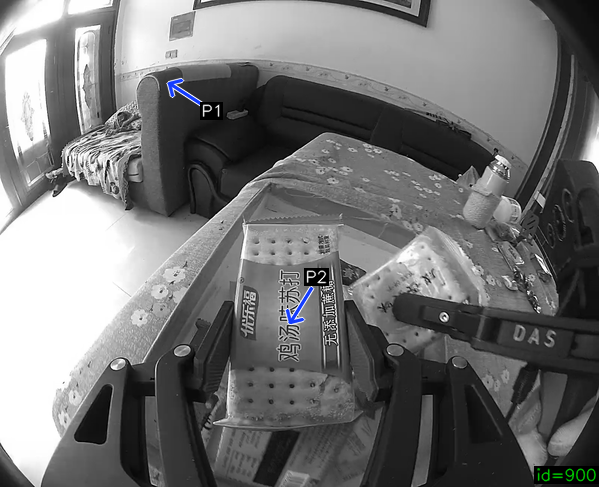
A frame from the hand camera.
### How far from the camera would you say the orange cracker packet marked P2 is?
~4.0 inches.

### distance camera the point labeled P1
~31.3 inches.

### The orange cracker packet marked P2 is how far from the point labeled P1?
~47.7 inches.

